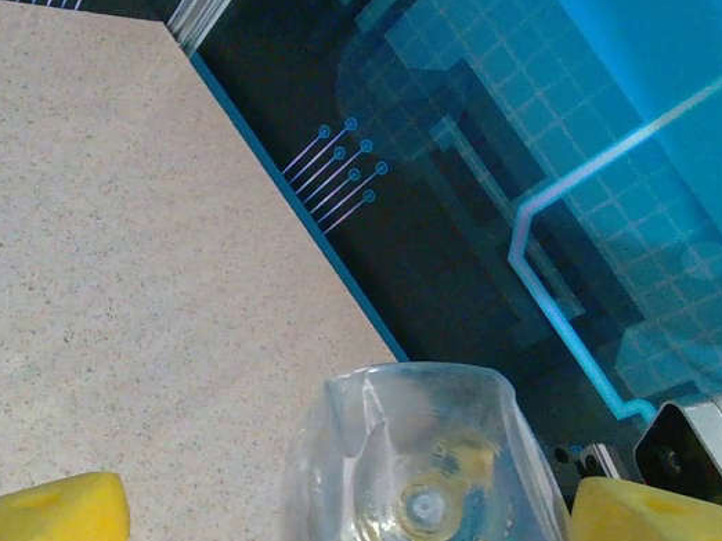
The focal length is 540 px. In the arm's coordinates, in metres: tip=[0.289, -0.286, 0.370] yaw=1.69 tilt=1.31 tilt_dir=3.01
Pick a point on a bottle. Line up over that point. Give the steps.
Bottle: at (425, 527)
Going straight down, the gripper lands at: (347, 504)
Offset right in the picture ≈ 0.006 m
Offset up in the picture ≈ -0.005 m
Picture right, in the arm's axes = (cos(yaw), sin(yaw)) = (cos(1.69), sin(1.69)) = (-0.119, 0.993)
Picture up, in the arm's axes = (-sin(yaw), cos(yaw)) = (-0.993, -0.119)
Move = offset right × picture right + offset up × picture up = 0.006 × (-0.119, 0.993) + (-0.005) × (-0.993, -0.119) = (0.004, 0.007) m
Target = tip + move = (0.289, -0.286) + (0.004, 0.007) = (0.293, -0.279) m
Distance to move = √(0.004² + 0.007²) = 0.008 m
Already lined up (within 0.02 m)? 0.008 < 0.02, so yes
